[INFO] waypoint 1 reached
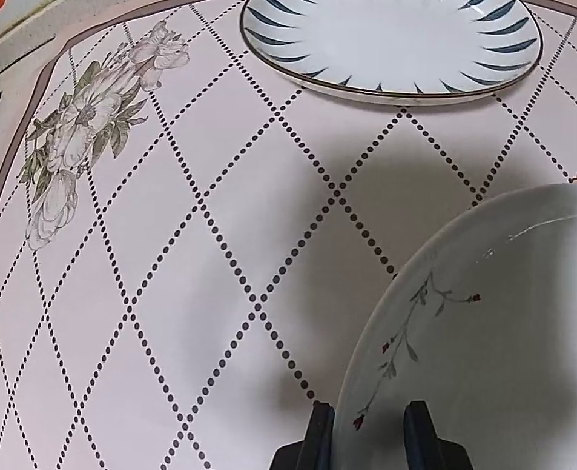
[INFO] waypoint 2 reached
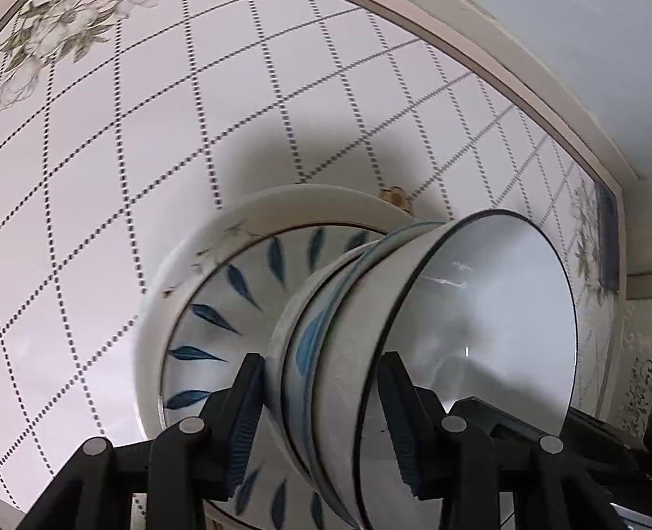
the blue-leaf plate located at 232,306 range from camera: 6.1 inches
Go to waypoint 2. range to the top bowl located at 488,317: 5.0 inches
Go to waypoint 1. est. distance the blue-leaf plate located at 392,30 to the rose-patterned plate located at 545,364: 8.6 inches
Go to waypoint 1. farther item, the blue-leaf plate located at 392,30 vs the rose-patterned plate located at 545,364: the blue-leaf plate
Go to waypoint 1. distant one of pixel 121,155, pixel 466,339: pixel 121,155
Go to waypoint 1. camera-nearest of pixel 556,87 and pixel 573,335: pixel 573,335
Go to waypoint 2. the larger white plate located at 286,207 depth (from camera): 6.5 inches
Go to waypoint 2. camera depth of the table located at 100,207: 6.5 inches
